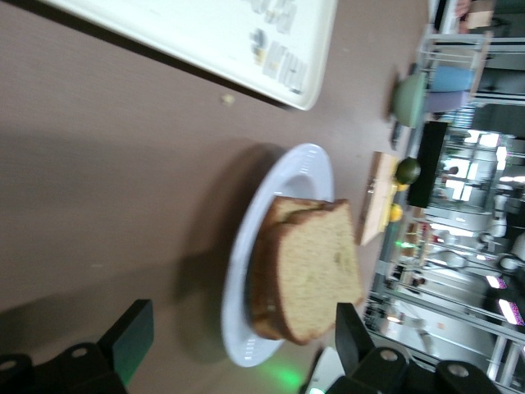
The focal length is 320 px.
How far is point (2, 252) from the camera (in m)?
0.127
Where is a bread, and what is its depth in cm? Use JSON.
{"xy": [303, 268], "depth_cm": 27.0}
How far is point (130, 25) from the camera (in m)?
0.149
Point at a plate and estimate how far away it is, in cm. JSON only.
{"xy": [301, 174], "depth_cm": 30.6}
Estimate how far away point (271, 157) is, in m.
0.308
